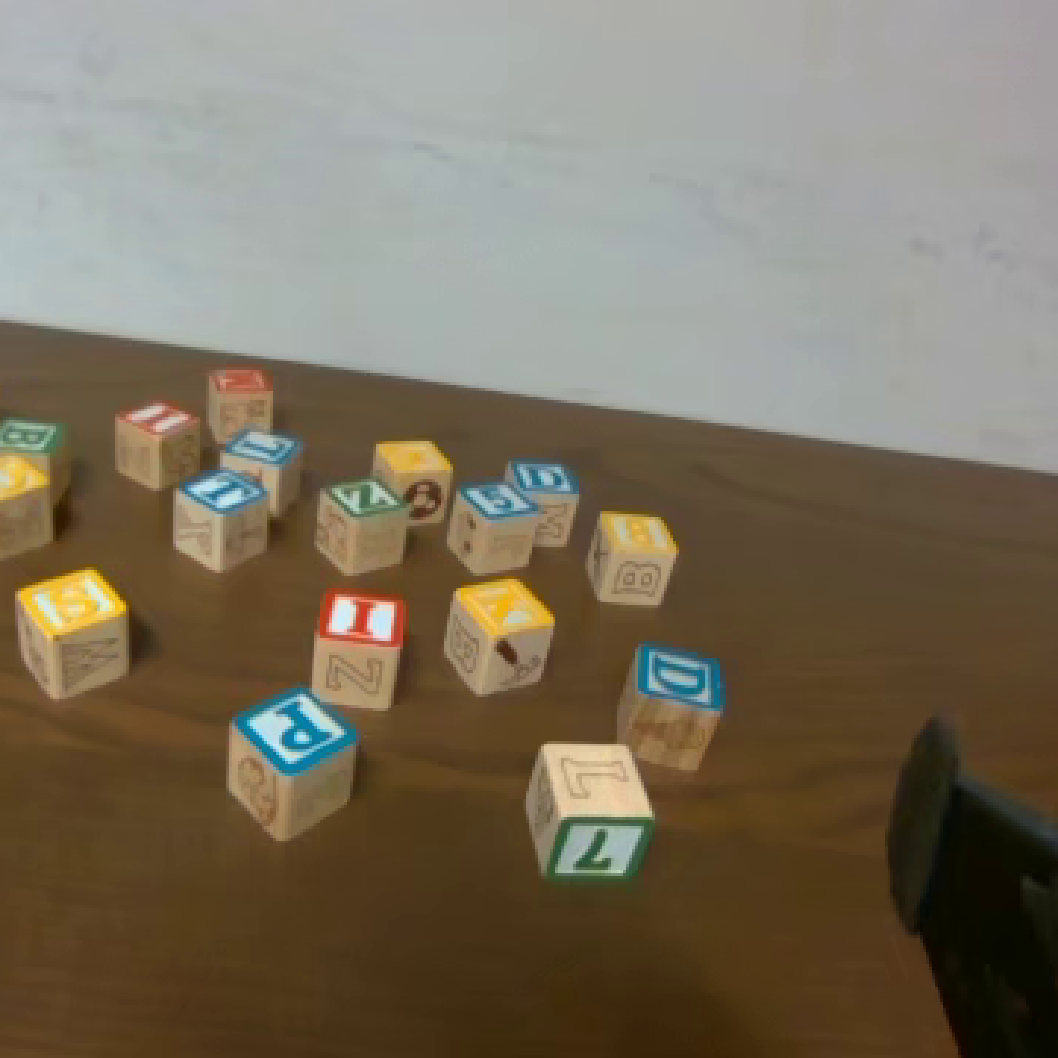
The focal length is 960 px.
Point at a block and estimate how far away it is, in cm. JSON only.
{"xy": [292, 739], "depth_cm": 29.4}
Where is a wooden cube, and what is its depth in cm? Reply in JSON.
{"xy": [586, 803], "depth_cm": 28.6}
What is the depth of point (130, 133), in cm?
55.2
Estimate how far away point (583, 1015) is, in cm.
26.1
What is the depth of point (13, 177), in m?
0.567
